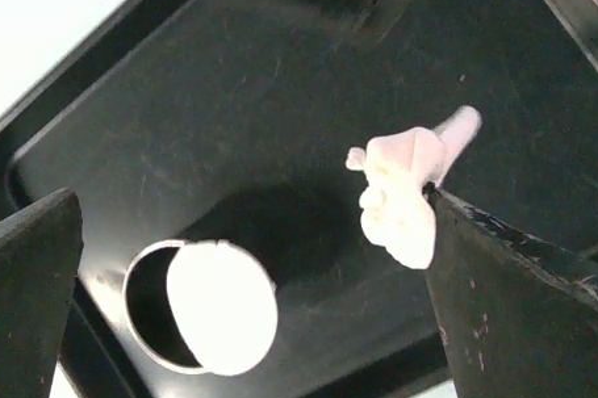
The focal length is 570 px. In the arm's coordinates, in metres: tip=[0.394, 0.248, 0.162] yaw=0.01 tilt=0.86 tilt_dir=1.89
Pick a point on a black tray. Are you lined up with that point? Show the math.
Black tray: pixel (209, 103)
Where the gripper would land if it went straight down: (344, 148)
Gap right in the image ~ -0.075 m
Gap up in the image ~ 0.023 m
Image right, in the arm's axes = (cos(yaw), sin(yaw)) = (cos(0.01), sin(0.01)) = (1.000, 0.010)
Image up, in the arm's axes = (-sin(yaw), cos(yaw)) = (-0.010, 1.000)
Move = gap right * image right + gap up * image up = -0.075 * (1.000, 0.010) + 0.023 * (-0.010, 1.000) = (-0.075, 0.022) m
Goal = tip + move = (0.394, 0.248) + (-0.075, 0.022) = (0.319, 0.270) m
Length of the move = sqrt((-0.075)**2 + 0.022**2) = 0.078 m
Lined up (within 0.02 m)? 0.078 >= 0.02, so no
